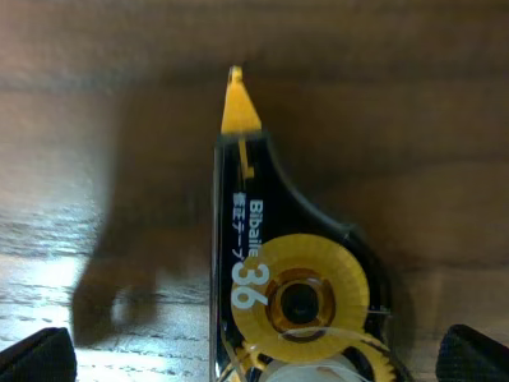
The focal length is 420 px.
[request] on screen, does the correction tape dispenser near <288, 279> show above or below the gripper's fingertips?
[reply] above
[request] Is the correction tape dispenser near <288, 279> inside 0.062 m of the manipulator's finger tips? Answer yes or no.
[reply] yes
